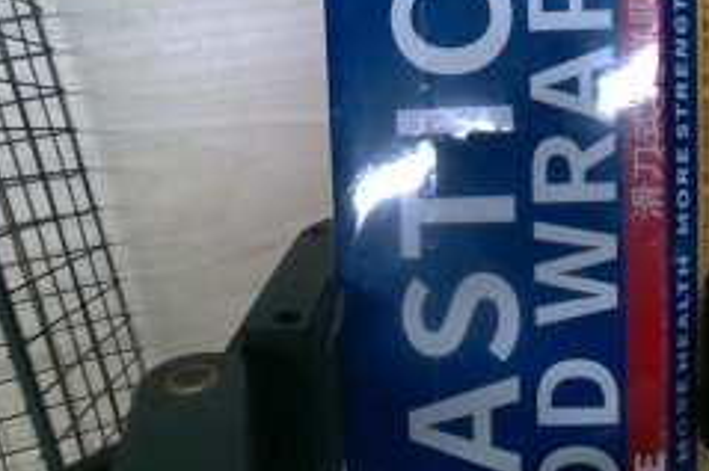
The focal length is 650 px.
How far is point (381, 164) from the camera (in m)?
0.080
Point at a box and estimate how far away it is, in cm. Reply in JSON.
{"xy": [520, 223], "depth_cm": 7.9}
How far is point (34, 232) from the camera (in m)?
0.217
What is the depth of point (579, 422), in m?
0.080
